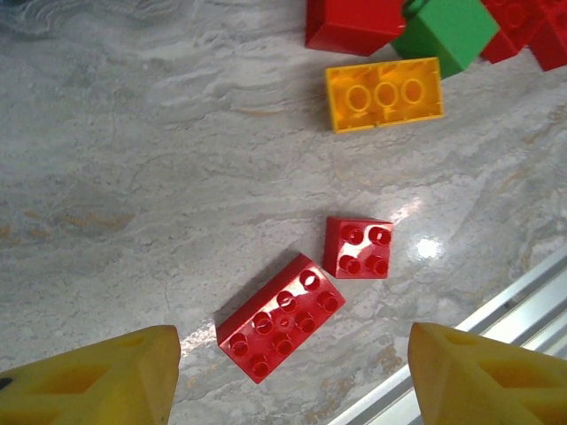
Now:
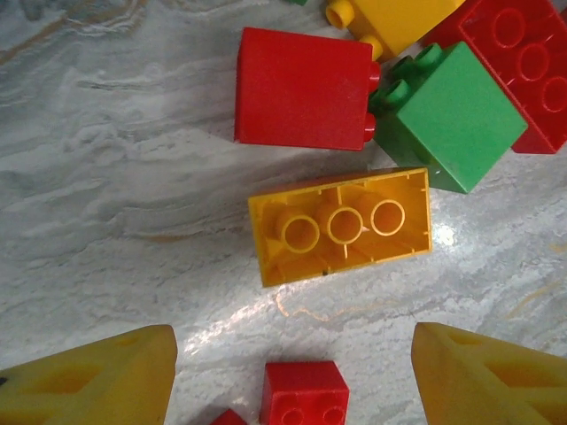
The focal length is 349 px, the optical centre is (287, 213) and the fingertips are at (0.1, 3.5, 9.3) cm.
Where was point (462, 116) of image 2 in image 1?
[460, 17]
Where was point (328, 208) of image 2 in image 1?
[374, 81]
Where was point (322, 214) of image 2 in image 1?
[371, 85]
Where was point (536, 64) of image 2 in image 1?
out of view
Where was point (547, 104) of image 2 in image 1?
[510, 20]
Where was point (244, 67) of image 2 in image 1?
out of view
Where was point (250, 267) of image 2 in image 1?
[315, 139]
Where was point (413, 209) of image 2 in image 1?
[429, 87]
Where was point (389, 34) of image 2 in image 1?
out of view
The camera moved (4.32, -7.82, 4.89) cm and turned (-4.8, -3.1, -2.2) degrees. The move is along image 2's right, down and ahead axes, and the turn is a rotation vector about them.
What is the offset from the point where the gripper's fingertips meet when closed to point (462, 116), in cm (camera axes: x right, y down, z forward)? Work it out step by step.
Match in image 1: (460, 17)
Lens distortion: small
Corrected for the turn = (460, 17) rotated by (4.8, 3.1, 2.2) degrees = (503, -22)
Parallax in y = -22 - 116 = -138 px
Pixels from centre = -22 - 213 = -235 px
Depth = (focal length * move down - pixels from centre * move ahead) / parallax = (349 * (-7.82) - (-235) * 4.89) / (-138) = (-2729.18 - (-1149.15)) / (-138) = -1580.03 / (-138) = 11.4 cm
Right of the camera = (x - centre x) * depth / focal length = (462 - 287) * 11.4 / 349 = 5.7 cm
Down from the camera = (y - centre y) * depth / focal length = (116 - 213) * 11.4 / 349 = -3.2 cm
Offset = (right, down, depth) - fingertips = (5.7, -3.2, 11.4) - (0.1, 3.5, 9.3) = (5.6, -6.7, 2.1) cm
Is that point where the fingertips would close? no
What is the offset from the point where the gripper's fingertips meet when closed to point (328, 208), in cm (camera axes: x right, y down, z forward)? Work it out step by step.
Match in image 1: (374, 81)
Lens distortion: small
Corrected for the turn = (374, 81) rotated by (4.8, 3.1, 2.2) degrees = (404, 48)
Parallax in y = 48 - 208 = -160 px
Pixels from centre = 48 - 213 = -165 px
Depth = (focal length * move down - pixels from centre * move ahead) / parallax = (349 * (-7.82) - (-165) * 4.89) / (-160) = (-2729.18 - (-806.85)) / (-160) = -1922.33 / (-160) = 12.0 cm
Right of the camera = (x - centre x) * depth / focal length = (328 - 287) * 12.0 / 349 = 1.4 cm
Down from the camera = (y - centre y) * depth / focal length = (208 - 213) * 12.0 / 349 = -0.2 cm
Offset = (right, down, depth) - fingertips = (1.4, -0.2, 12.0) - (0.1, 3.5, 9.3) = (1.3, -3.7, 2.7) cm
Is that point where the fingertips would close? no
